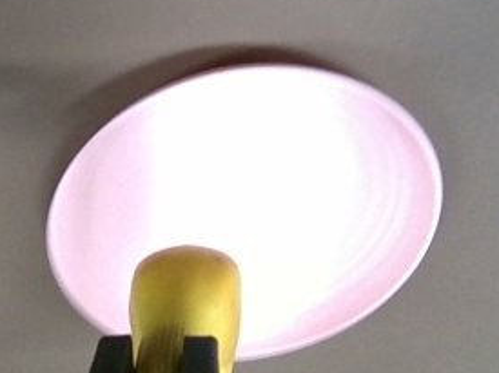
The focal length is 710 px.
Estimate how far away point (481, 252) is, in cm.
41.0
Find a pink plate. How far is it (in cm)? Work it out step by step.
Location: (294, 171)
Edge pixels: (66, 173), (429, 242)
Apparent size = √((429 − 66)² + (242 − 173)²) = 369 px
Physical size ≈ 19.1 cm
Depth = focal length × physical size / apparent size = 710 × 19.1 / 369 = 36.8 cm
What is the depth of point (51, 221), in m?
0.336
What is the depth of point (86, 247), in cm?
35.6
